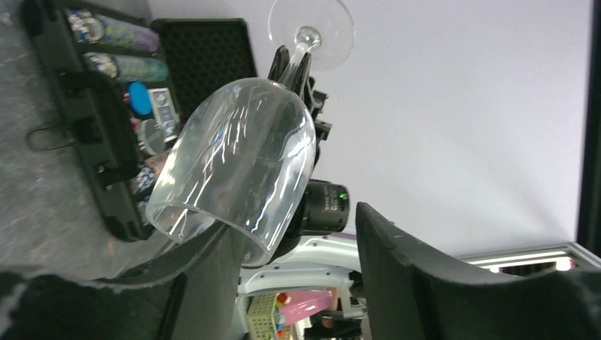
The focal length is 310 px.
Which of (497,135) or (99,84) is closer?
(99,84)

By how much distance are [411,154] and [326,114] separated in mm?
233

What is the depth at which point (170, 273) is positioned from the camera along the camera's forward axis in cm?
6.9

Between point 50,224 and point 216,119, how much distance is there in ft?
1.136

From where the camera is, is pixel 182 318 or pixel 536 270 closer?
pixel 182 318

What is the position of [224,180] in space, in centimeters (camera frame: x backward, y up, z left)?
(-12.6, -0.4, 3.3)

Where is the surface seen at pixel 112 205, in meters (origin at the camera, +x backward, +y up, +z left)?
(-0.417, -0.047, 0.265)

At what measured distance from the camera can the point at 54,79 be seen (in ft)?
1.210

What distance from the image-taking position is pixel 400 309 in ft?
0.262

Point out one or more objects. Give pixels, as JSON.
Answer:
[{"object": "clear wine glass", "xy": [237, 159]}]

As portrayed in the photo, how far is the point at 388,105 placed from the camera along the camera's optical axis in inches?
28.73

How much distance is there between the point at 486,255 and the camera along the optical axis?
822 millimetres

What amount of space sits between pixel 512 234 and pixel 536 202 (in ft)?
0.325

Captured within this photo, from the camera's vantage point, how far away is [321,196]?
1.073ft

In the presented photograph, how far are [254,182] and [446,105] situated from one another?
704 millimetres

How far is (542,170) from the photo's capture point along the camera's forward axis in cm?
74.6

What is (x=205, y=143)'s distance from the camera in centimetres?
13.4

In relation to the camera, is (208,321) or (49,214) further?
(49,214)
